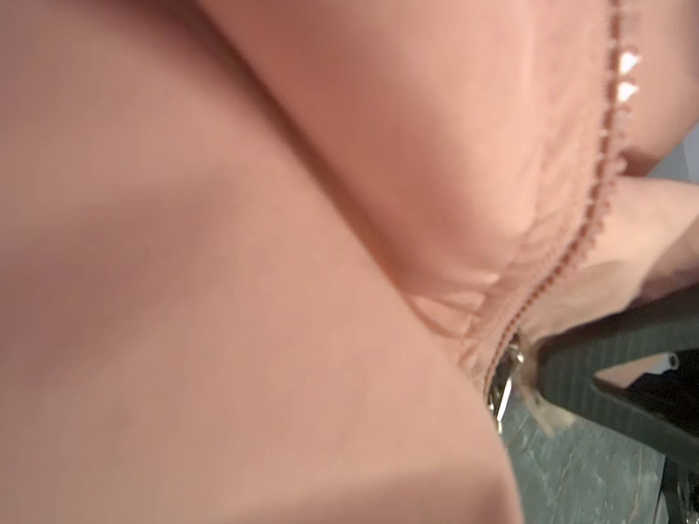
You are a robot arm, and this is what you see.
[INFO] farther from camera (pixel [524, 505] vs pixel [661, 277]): Pixel [524, 505].
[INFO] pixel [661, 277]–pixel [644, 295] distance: 0.6 cm.
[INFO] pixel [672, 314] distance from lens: 7.7 cm.
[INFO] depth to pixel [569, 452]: 16.4 cm.
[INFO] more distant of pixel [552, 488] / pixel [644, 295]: Pixel [552, 488].
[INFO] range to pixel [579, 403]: 8.8 cm.
